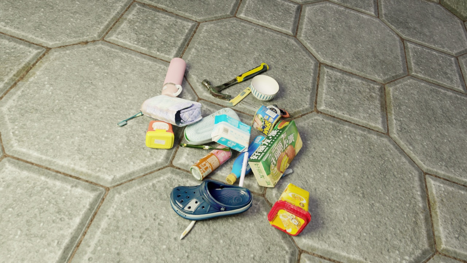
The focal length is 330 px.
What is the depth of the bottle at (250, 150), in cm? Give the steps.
Edge pixels: (256, 136), (232, 184)
True size across the view ≈ 18.4 cm
Size in pixels = √((256 - 232)² + (184 - 136)²) = 54 px
Depth = focal length × true size / size in pixels = 330 × 18.4 / 54 = 112.4 cm
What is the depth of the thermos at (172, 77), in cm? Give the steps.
Edge pixels: (179, 57), (170, 96)
True size across the view ≈ 15.4 cm
Size in pixels = √((179 - 170)² + (96 - 57)²) = 40 px
Depth = focal length × true size / size in pixels = 330 × 15.4 / 40 = 127.0 cm
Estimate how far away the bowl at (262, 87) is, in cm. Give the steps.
Edge pixels: (250, 87), (279, 87)
True size across the view ≈ 12.0 cm
Size in pixels = 279 - 250 = 29 px
Depth = focal length × true size / size in pixels = 330 × 12.0 / 29 = 136.6 cm
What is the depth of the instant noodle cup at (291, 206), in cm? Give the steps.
Edge pixels: (305, 190), (281, 230)
True size across the view ≈ 14.8 cm
Size in pixels = √((305 - 281)² + (230 - 190)²) = 47 px
Depth = focal length × true size / size in pixels = 330 × 14.8 / 47 = 103.9 cm
